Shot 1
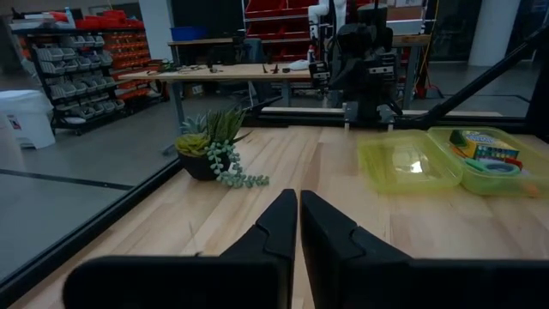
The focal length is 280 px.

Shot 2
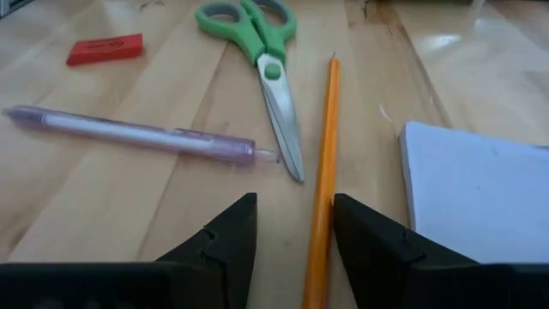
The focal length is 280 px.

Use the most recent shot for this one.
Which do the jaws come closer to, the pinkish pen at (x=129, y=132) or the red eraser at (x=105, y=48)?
the pinkish pen
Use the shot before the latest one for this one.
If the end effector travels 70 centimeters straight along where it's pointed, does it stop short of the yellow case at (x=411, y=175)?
no
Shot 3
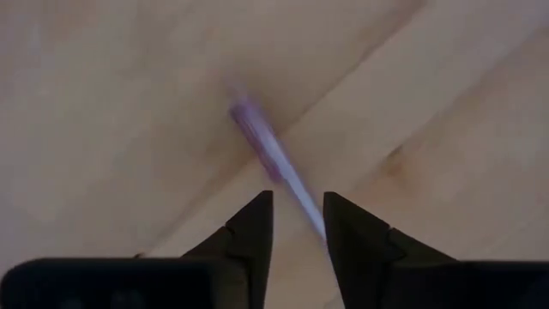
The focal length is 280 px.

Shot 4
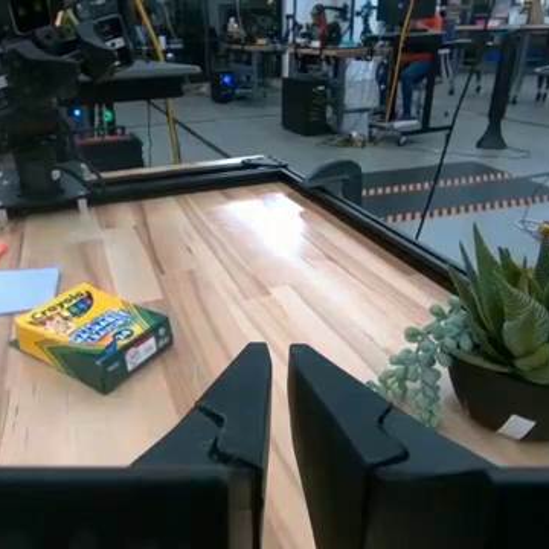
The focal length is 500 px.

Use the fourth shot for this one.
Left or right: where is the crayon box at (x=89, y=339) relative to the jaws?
left
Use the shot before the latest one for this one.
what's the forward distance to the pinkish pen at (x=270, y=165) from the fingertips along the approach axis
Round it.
4 centimeters
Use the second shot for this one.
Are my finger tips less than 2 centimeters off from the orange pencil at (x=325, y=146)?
no
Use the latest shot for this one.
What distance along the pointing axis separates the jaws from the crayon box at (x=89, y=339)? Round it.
23 centimeters
